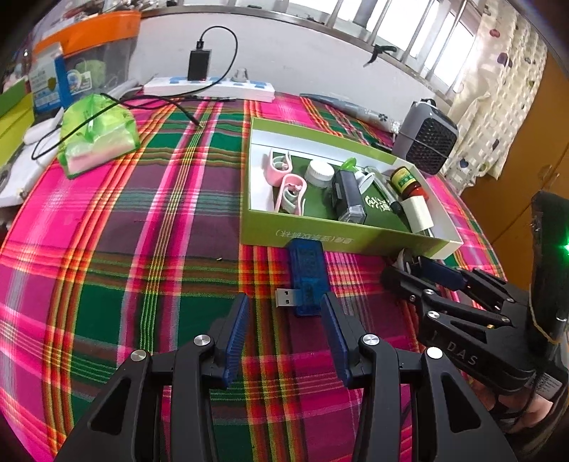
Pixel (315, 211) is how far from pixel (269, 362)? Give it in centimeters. 13.1 centimeters
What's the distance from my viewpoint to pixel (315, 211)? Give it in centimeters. 19.3 centimeters
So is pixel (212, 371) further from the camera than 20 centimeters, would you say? no
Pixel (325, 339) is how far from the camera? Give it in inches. 5.1 inches
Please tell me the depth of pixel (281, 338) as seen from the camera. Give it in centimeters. 12.3 centimeters
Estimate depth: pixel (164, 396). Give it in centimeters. 8.4 centimeters
